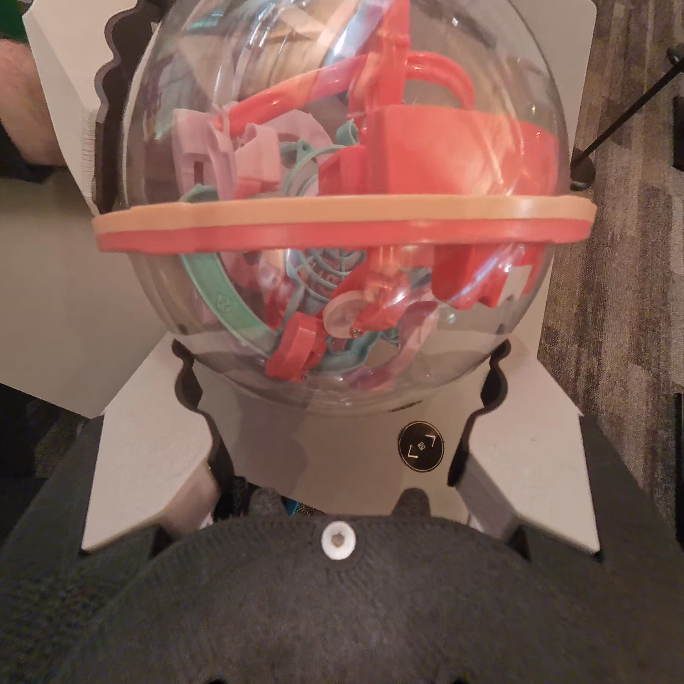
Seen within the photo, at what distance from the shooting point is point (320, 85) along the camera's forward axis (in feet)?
0.20

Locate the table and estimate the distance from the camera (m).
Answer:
(55, 296), 0.196 m

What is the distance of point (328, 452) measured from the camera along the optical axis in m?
0.20

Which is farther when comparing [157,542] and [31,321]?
[31,321]

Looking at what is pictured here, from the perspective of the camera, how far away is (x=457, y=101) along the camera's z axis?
2.48 inches

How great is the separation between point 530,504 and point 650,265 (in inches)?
72.79

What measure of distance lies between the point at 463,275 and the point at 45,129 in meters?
0.28

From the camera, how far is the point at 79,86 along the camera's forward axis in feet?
0.27

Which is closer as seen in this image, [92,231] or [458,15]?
[458,15]

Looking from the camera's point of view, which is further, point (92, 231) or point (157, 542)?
point (92, 231)

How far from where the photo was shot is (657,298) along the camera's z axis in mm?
1235

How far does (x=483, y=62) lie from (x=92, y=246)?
0.26 metres

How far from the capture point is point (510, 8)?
7.2 cm

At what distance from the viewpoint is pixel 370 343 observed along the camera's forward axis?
0.247ft

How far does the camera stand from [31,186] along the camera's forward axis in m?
0.21

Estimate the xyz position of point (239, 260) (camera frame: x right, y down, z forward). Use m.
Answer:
(-0.024, -0.019, 0.067)

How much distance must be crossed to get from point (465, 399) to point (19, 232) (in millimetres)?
347

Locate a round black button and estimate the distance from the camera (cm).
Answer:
(420, 447), 20.8 cm

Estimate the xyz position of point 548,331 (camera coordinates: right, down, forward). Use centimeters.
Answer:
(78.8, -4.2, 109.7)
